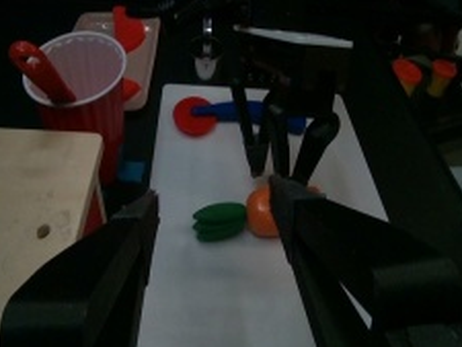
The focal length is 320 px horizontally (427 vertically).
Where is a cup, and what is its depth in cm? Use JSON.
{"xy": [91, 64], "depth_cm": 37.8}
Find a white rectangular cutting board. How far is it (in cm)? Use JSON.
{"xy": [220, 321], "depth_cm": 30.3}
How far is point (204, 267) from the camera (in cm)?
33.3
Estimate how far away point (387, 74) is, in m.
0.574
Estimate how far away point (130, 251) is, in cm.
10.5
